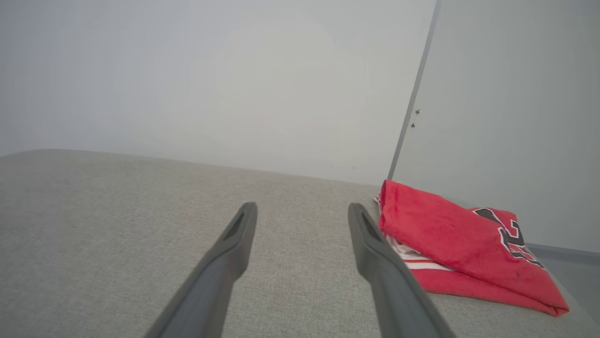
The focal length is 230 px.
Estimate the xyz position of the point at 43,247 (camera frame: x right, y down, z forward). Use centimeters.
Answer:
(-30.2, 9.4, 25.8)

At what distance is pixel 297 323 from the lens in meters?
0.20

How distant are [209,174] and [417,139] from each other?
1.951 ft

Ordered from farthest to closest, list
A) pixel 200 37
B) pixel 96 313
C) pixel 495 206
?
pixel 495 206
pixel 200 37
pixel 96 313

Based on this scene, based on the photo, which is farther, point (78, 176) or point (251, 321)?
point (78, 176)

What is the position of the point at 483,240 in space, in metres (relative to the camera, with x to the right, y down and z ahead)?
(0.222, 0.088, 0.273)

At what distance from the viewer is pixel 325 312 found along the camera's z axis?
21.3 cm

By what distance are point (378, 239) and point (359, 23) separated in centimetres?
55.2

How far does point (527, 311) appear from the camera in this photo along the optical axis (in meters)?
0.23

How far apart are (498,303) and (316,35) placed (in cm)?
56.0

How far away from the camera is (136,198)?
348 mm

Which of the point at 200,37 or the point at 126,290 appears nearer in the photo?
the point at 126,290

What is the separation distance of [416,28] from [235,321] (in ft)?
2.02

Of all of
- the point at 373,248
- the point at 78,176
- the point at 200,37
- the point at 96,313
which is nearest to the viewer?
the point at 373,248

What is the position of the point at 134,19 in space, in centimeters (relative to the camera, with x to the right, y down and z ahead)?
(-40.1, -36.2, 54.5)

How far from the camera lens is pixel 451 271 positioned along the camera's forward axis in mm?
257

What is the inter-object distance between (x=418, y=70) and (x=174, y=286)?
0.62 metres

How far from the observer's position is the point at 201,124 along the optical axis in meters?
0.66

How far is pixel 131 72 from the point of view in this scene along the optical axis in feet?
2.01

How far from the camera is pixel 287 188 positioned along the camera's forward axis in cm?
40.4

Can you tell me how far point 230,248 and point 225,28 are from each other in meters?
0.60

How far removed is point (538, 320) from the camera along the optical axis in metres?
0.22
